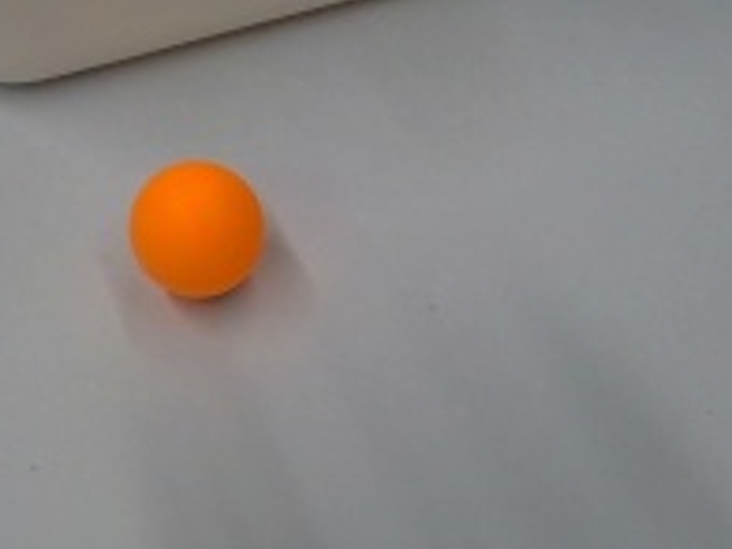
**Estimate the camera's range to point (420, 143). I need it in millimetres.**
About 296 millimetres.

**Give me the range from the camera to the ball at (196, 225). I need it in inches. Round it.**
Somewhere near 9 inches.

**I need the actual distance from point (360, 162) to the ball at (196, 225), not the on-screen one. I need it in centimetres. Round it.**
Roughly 8 centimetres.

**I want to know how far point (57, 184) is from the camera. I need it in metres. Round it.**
Roughly 0.27 metres.

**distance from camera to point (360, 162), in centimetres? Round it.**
Close to 29 centimetres.

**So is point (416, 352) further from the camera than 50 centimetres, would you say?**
no

